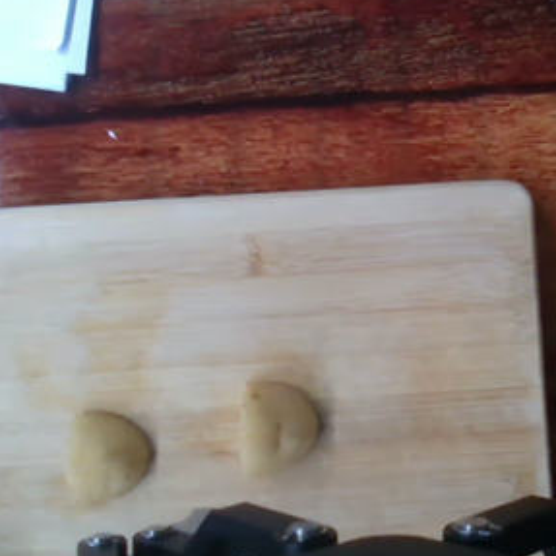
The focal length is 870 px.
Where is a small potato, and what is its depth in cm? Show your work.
Position in the image: (278, 409)
Endpoints: (279, 382), (279, 469)
Size in the image = 469 - 382 = 87 px
True size ≈ 3.8 cm
Depth = focal length * true size / size in the image = 870 * 3.8 / 87 = 38.0 cm
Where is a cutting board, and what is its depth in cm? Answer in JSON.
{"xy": [10, 316], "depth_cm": 40.4}
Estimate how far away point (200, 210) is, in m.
0.41
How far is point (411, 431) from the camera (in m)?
0.41
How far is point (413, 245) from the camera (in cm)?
40.7
